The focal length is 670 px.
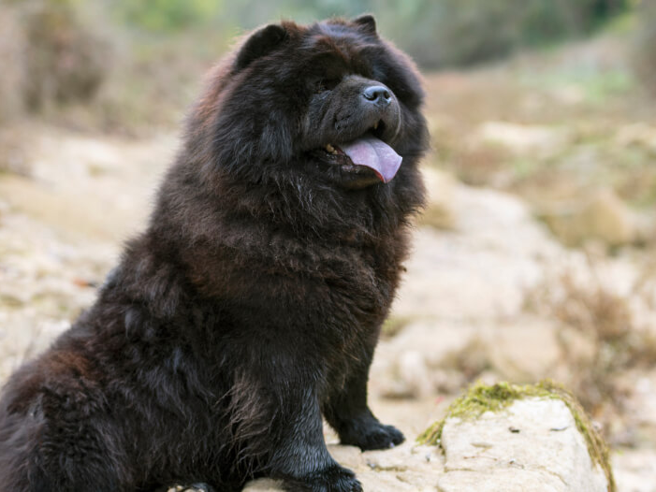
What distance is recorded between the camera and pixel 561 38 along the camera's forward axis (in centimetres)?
3188

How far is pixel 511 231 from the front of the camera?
11502mm

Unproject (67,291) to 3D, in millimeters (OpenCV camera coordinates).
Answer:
(-2294, 400, 5902)

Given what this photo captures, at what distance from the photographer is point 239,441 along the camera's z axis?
300cm

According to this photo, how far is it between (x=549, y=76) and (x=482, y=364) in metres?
22.8

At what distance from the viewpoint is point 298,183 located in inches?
119

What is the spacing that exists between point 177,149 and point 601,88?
21.7 m

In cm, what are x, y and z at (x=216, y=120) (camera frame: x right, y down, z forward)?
(-51, -57, 306)

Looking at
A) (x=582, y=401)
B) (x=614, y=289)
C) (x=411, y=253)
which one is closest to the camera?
(x=411, y=253)

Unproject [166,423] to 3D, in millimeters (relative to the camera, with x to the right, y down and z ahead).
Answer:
(-707, 774, 2928)

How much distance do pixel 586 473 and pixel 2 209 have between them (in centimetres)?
661

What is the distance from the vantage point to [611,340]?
6.33 meters

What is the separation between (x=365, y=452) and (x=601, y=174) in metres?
13.0

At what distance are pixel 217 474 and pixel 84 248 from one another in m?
4.85

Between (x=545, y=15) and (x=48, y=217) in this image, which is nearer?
(x=48, y=217)

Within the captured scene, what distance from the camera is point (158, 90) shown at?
2046cm

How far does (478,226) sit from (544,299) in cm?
484

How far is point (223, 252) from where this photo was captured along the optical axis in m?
2.90

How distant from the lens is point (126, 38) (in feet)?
59.7

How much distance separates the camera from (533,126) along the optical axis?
1941 centimetres

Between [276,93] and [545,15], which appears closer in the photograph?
[276,93]

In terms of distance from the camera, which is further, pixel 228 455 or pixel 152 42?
pixel 152 42

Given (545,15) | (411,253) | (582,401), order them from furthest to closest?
(545,15)
(582,401)
(411,253)
